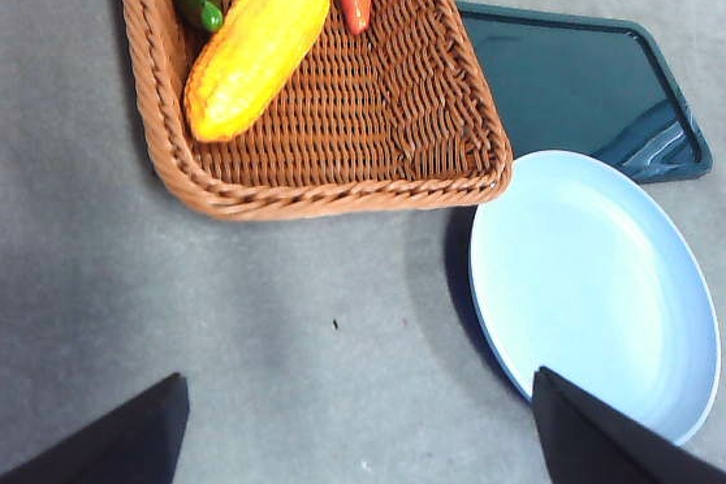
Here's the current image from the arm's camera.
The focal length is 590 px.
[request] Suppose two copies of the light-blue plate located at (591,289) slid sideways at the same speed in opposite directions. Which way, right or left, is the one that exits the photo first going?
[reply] right
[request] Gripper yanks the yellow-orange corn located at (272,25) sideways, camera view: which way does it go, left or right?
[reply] right
